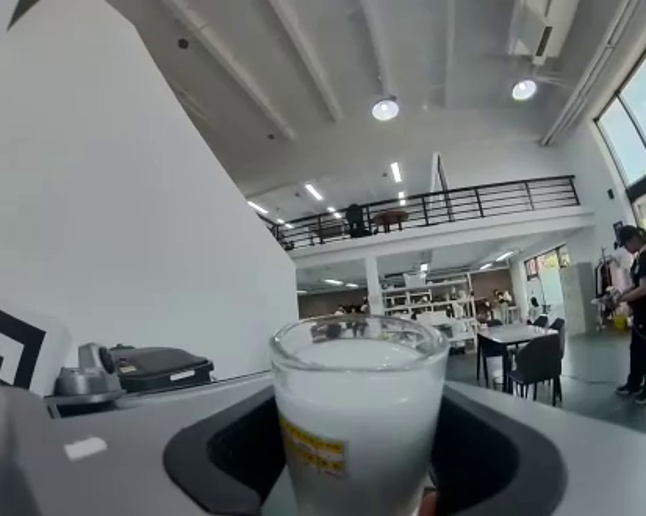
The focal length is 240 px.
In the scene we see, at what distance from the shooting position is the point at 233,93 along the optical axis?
4.473 m

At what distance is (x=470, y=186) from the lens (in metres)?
4.174

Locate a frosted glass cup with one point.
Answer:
[360, 447]

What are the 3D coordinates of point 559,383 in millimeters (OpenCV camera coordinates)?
(2071, 1144, 1293)

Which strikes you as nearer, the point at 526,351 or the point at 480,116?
the point at 526,351

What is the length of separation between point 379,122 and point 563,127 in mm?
4271

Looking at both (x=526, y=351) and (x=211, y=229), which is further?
(x=211, y=229)

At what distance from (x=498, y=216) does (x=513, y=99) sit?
3074 mm

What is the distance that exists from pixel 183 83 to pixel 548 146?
8.269m

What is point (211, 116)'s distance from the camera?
5036 millimetres

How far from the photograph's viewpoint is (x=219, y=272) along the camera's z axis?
85.93 inches

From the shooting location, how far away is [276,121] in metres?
5.103

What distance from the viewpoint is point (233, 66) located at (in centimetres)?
375.8

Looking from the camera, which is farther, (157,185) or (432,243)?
(432,243)

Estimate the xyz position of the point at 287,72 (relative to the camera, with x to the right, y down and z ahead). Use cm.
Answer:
(-84.5, -371.4, 411.5)

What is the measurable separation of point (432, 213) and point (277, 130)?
4298 millimetres

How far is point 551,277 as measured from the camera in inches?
177.70

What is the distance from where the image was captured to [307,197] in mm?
7592
